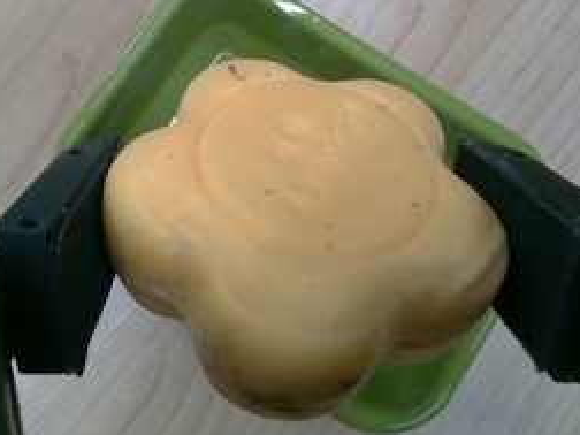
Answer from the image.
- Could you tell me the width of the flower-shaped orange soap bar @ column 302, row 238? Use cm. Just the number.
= 5.1
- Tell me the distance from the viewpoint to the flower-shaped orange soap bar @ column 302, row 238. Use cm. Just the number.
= 6.6
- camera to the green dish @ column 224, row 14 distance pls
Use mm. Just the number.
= 158
